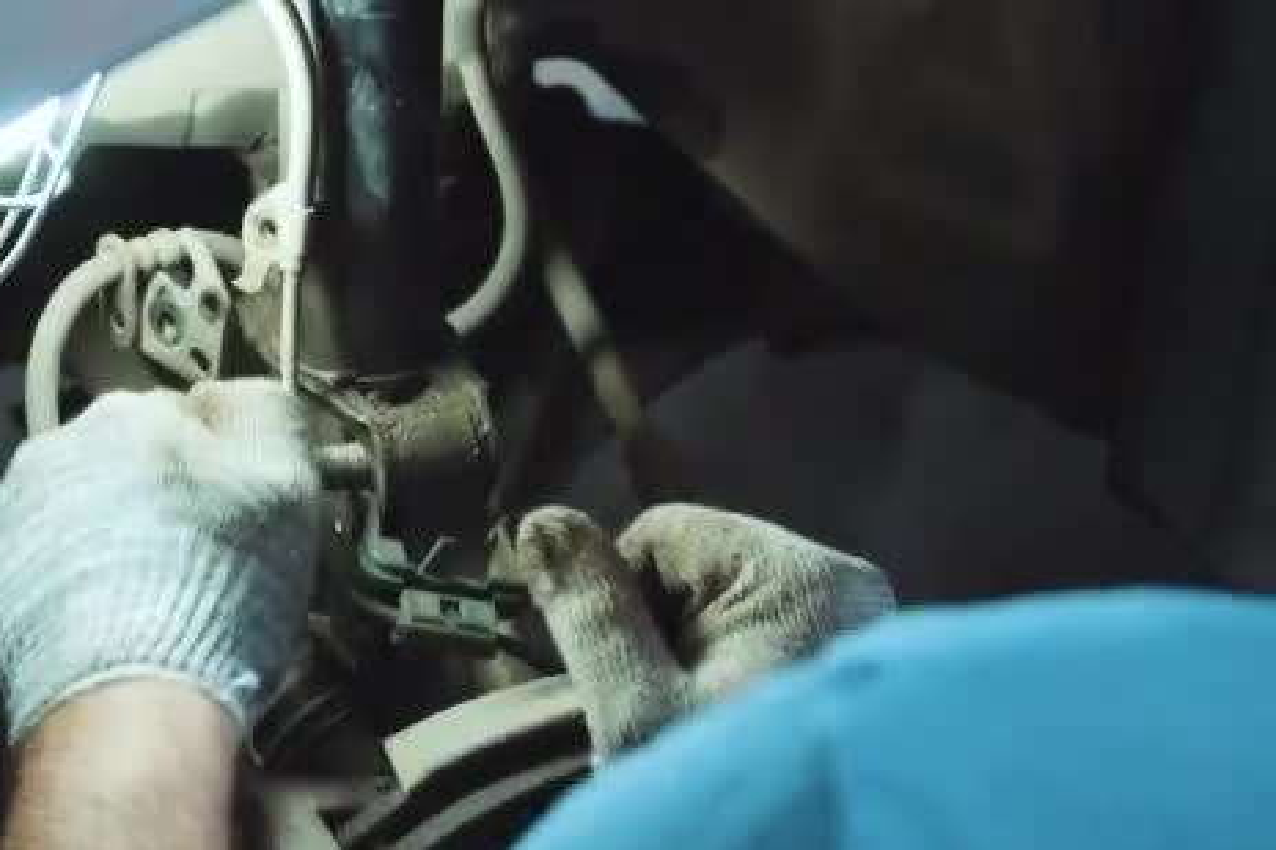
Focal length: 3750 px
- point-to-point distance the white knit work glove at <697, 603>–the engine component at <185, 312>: 0.22 m
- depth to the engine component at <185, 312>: 1.28 m
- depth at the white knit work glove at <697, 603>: 1.16 m
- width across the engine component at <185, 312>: 0.04 m
